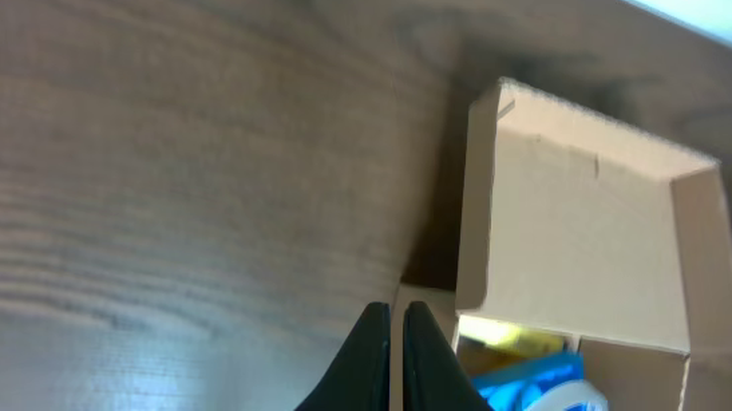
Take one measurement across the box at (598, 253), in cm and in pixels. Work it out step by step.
Physical size ≈ 14.9 cm
Endpoints: (566, 335), (646, 133)
Apparent size = sqrt((646 - 566)^2 + (335 - 133)^2) = 217 px
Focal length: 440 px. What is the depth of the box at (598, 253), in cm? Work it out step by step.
Distance = focal length * physical size / apparent size = 440 * 14.9 / 217 = 30.2 cm
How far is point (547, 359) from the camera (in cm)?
34.7
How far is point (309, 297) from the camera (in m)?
0.316
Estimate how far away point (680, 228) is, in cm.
32.7
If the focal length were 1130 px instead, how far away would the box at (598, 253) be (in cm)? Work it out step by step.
Distance = focal length * physical size / apparent size = 1130 * 14.9 / 217 = 77.6 cm
